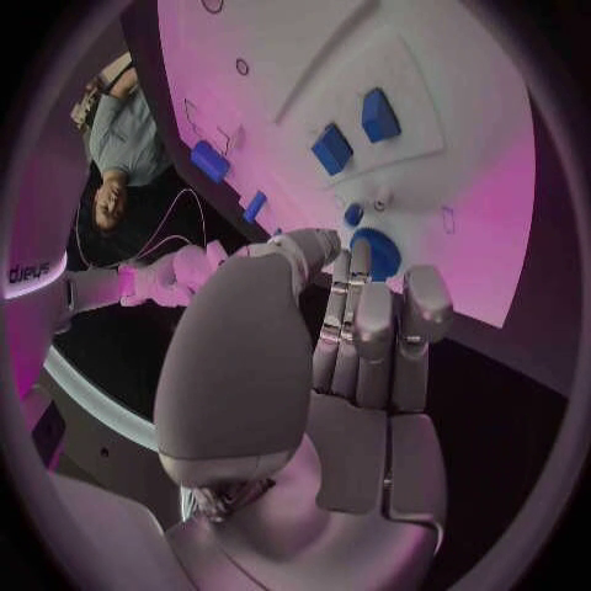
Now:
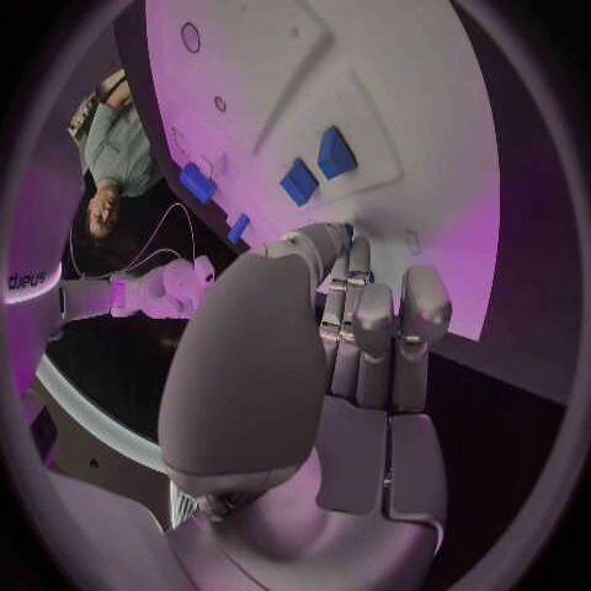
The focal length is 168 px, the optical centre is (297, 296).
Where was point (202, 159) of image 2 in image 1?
[217, 132]
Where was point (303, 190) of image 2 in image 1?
[337, 157]
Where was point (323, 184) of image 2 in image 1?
[359, 151]
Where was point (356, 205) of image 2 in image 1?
[391, 177]
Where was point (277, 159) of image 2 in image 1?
[305, 126]
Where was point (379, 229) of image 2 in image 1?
[414, 205]
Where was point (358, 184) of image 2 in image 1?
[397, 153]
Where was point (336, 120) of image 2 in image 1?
[380, 82]
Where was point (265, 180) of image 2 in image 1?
[288, 152]
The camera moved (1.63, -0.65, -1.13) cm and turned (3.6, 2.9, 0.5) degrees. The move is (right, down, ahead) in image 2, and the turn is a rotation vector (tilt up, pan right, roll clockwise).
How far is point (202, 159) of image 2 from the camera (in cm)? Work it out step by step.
In image 1: (217, 132)
Lens distortion: too large to triangulate
Depth by eye ≈ 15.7 cm
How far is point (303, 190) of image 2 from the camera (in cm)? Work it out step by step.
In image 1: (337, 157)
Lens distortion: too large to triangulate
Depth by eye ≈ 11.0 cm
